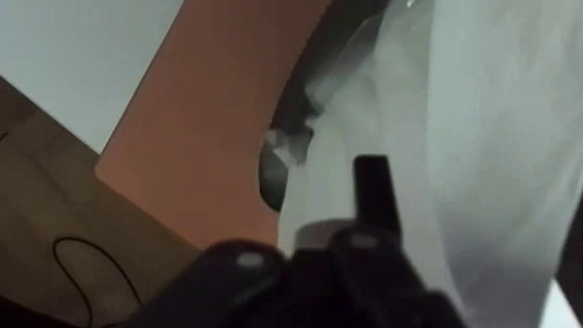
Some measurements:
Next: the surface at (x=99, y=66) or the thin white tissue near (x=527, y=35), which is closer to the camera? The thin white tissue near (x=527, y=35)
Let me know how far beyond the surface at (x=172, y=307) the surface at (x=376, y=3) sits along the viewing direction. 0.089 meters
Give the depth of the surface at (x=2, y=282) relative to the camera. 1.894 meters
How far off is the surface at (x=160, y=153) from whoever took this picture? 0.265 meters
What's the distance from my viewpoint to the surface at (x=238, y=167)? 0.255 meters
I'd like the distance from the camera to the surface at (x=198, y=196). 0.269 meters
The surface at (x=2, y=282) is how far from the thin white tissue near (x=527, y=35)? 1.930 meters
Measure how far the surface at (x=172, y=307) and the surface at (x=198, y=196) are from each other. 0.161 meters
